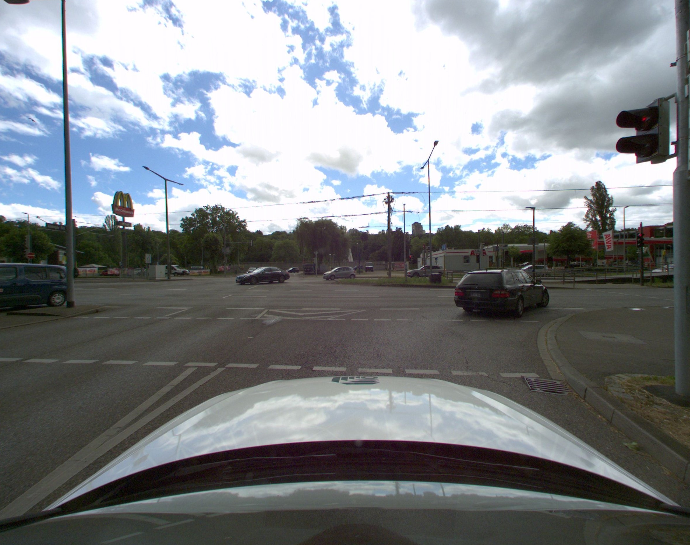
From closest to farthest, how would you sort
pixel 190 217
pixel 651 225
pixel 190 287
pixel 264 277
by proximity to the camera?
pixel 190 287 < pixel 264 277 < pixel 190 217 < pixel 651 225

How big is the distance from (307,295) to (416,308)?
7.21m

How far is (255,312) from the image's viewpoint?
33.5ft

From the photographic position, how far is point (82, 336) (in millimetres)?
6752

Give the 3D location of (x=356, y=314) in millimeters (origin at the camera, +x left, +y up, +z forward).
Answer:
(-390, -1373, 9376)

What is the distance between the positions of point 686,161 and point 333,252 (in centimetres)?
6811

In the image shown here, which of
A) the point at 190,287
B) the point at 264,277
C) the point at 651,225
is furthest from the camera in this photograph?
the point at 651,225

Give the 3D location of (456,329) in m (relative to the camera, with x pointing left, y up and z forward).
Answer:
(-2.80, -1.39, 7.03)

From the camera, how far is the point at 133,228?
4983 cm

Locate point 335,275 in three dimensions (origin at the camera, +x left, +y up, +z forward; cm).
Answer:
(104, -33, 3167)

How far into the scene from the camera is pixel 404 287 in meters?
19.1

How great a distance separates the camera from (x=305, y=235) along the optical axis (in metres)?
67.8

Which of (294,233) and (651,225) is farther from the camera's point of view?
(651,225)

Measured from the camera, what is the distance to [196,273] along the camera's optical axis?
5494 centimetres

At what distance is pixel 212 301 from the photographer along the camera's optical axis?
13.5m

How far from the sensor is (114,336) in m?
6.84

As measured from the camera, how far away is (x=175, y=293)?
1777 cm

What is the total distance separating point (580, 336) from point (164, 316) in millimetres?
11575

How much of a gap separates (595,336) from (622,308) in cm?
528

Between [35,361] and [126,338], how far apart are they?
159cm

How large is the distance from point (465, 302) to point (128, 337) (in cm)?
889

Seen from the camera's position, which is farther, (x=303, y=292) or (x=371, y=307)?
(x=303, y=292)

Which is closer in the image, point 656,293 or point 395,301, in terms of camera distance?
point 395,301
